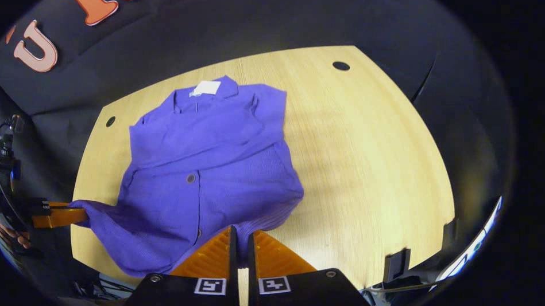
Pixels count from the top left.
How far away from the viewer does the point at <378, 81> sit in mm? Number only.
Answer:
453
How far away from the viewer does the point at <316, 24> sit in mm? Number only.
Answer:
436
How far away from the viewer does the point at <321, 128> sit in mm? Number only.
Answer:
383
